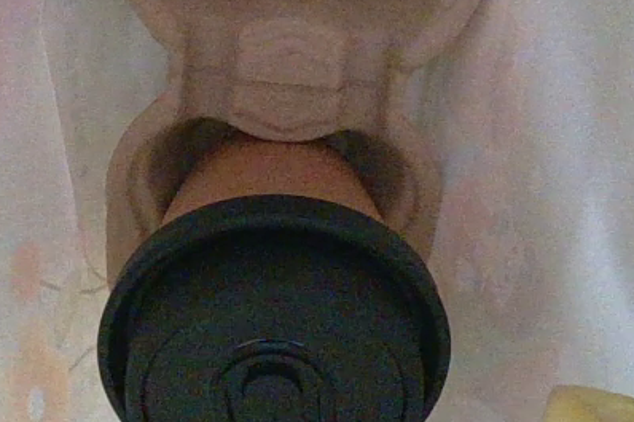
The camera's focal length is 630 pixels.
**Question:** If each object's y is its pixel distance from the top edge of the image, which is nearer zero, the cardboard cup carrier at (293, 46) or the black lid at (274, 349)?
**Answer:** The cardboard cup carrier.

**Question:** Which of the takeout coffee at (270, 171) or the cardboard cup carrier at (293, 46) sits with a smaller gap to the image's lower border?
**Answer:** The takeout coffee.

